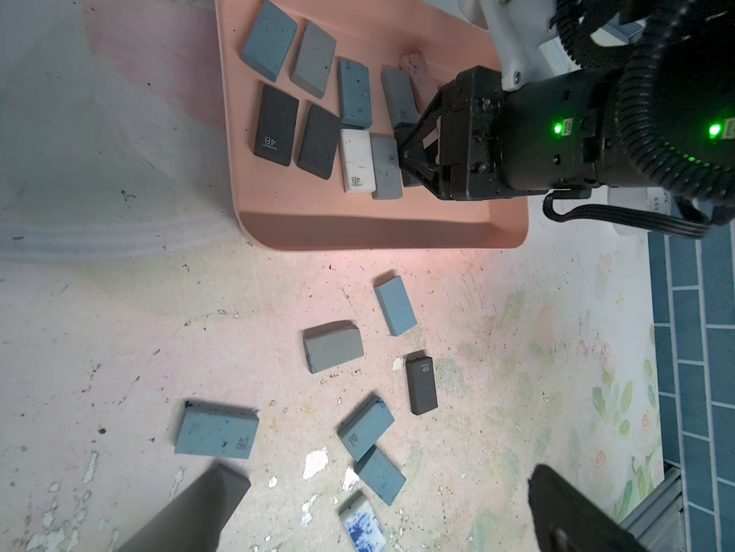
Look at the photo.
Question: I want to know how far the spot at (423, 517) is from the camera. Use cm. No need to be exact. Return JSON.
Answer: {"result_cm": 28}

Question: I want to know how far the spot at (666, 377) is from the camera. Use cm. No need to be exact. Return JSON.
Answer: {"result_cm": 57}

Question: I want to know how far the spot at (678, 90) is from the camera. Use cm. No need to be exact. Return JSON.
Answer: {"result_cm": 11}

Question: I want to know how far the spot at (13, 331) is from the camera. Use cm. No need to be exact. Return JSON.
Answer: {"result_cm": 16}

